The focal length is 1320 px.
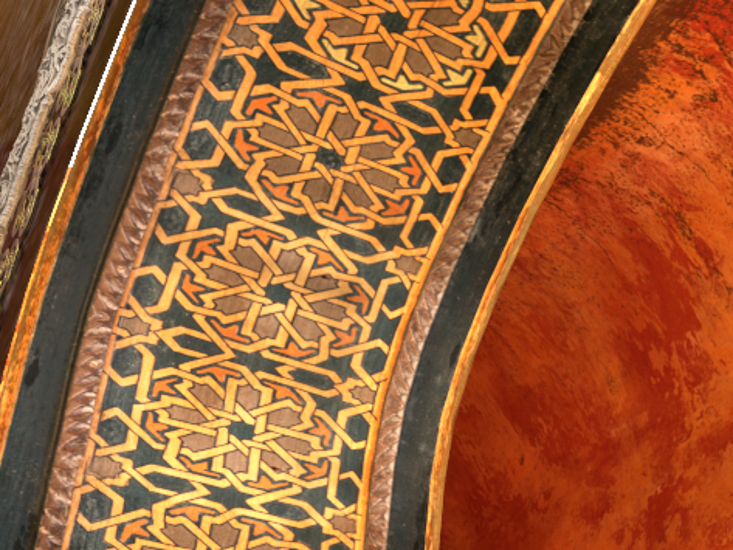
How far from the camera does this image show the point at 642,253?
643cm

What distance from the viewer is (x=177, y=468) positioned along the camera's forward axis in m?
3.58

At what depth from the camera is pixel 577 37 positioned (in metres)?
3.73

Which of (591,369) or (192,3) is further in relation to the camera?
(591,369)

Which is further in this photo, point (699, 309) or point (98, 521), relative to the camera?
point (699, 309)

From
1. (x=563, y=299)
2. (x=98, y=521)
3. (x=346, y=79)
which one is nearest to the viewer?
(x=98, y=521)

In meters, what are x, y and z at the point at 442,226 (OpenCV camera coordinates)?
(0.20, -0.14, 3.89)

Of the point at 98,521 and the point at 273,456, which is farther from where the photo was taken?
the point at 273,456

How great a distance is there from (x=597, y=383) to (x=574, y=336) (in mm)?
273

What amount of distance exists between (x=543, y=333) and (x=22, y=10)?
276 cm

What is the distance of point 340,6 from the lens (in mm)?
3620

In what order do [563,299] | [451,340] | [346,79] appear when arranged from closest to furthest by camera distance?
[346,79] < [451,340] < [563,299]

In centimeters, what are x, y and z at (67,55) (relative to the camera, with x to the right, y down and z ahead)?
(-67, -50, 357)

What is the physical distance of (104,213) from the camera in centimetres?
366

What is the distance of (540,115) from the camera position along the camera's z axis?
12.5 ft

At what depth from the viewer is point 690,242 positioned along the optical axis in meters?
6.19

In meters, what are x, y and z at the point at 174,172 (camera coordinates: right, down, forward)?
(-0.46, -0.24, 3.69)

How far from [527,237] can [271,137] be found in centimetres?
318

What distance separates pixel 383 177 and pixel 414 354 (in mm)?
508

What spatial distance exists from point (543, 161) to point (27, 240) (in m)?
1.35

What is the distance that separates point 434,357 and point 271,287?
495 mm

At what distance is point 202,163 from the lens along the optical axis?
3.70 m

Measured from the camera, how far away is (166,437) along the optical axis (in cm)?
361
